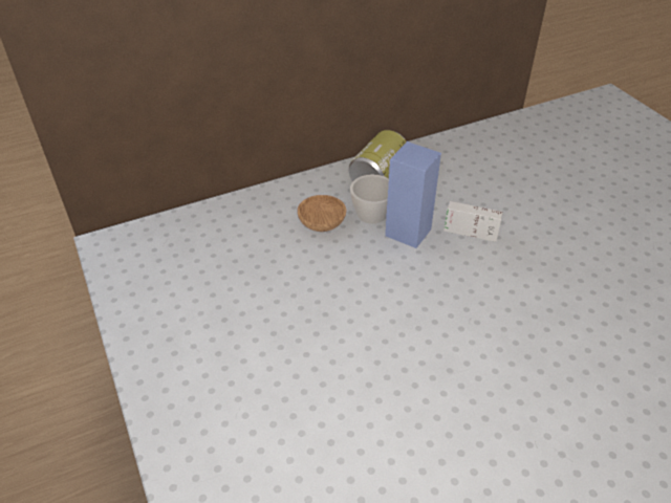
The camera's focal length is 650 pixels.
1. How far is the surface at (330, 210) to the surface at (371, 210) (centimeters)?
9 centimeters
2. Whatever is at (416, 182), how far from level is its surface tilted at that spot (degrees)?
90°
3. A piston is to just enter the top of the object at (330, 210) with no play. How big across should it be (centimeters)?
8 centimeters
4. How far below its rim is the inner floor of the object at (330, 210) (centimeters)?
2 centimeters
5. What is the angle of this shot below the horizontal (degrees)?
44°
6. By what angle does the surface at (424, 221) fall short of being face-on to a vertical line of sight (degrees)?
90°
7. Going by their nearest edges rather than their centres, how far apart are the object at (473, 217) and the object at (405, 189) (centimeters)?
2 centimeters
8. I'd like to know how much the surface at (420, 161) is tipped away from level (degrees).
0°
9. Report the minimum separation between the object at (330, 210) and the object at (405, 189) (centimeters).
7 centimeters
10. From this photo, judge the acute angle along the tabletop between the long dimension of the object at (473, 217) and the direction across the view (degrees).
18°
